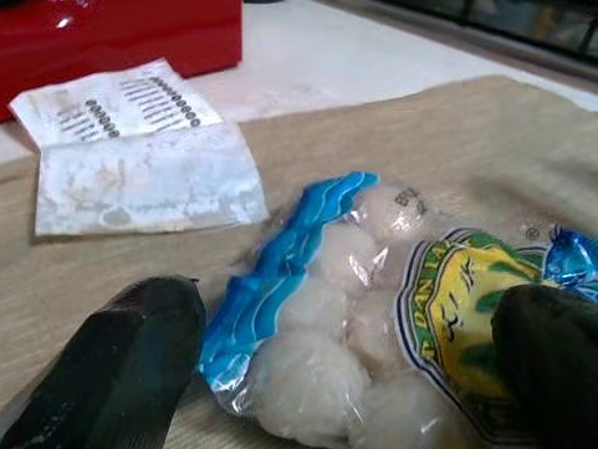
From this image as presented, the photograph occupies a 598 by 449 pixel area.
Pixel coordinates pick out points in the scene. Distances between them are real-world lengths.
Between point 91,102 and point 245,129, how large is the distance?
0.209 ft

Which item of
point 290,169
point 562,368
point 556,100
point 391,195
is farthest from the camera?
point 556,100

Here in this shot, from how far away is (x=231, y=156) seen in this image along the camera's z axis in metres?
0.186

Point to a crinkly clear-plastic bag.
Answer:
(403, 327)

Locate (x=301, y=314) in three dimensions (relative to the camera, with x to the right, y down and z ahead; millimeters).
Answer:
(1, 19, 107)

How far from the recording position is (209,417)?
10.3 centimetres

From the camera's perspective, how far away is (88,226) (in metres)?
0.151

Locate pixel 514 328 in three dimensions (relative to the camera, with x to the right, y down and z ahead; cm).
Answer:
(3.9, 1.9, 8.9)

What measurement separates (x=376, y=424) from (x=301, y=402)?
0.046 feet

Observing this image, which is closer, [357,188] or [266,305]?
[266,305]

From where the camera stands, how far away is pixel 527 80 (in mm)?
323

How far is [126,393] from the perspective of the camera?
0.065 m

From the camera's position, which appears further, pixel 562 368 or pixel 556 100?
pixel 556 100

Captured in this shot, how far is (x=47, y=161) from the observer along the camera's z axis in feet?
0.549

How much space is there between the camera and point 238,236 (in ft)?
0.512

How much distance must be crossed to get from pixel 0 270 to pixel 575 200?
0.196 m

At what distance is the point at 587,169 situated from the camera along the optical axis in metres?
0.211

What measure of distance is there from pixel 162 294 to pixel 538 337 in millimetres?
64
